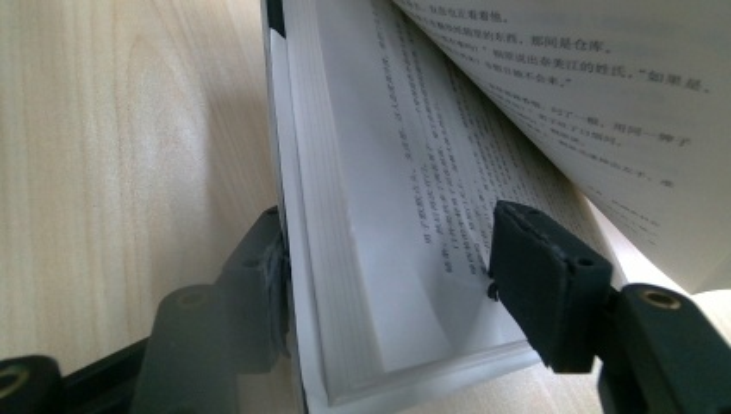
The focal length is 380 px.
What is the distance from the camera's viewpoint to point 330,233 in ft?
0.257

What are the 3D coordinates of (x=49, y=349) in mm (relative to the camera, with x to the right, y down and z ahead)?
(-74, 34, 87)

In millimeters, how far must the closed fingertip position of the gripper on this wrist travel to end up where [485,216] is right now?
34

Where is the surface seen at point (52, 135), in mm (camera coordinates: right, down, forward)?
(-91, -21, 108)

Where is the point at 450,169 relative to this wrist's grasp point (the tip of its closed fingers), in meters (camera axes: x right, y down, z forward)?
(0.020, -0.019, 0.012)

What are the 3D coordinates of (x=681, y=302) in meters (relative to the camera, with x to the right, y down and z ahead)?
(0.051, 0.016, 0.060)

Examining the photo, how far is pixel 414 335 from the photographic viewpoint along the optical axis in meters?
0.083

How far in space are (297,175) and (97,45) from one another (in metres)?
0.101

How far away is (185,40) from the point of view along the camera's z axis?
14.8cm

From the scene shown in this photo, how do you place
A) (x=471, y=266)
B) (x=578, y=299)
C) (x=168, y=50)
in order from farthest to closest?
(x=168, y=50) > (x=471, y=266) > (x=578, y=299)

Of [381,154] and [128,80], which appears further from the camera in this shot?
[128,80]

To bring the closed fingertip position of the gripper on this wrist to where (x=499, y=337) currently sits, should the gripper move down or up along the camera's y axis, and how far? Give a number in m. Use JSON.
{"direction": "down", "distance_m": 0.026}

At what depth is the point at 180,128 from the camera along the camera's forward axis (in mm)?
130

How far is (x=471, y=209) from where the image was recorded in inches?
4.80

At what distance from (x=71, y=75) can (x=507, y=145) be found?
16.1cm

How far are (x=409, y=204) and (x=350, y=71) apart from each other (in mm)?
44

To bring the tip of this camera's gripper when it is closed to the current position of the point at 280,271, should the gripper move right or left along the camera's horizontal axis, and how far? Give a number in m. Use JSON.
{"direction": "left", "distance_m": 0.025}

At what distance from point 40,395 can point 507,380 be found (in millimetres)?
156

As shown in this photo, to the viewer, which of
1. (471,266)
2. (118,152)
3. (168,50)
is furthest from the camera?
(168,50)

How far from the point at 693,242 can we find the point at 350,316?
11.2 centimetres

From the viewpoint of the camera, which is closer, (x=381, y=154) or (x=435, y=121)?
(x=381, y=154)

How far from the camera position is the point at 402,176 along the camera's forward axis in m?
0.106

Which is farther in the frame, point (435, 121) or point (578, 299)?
point (435, 121)

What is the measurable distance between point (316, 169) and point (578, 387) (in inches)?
6.84

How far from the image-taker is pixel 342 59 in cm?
11.1

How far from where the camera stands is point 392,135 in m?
0.112

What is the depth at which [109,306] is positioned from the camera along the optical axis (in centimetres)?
9.7
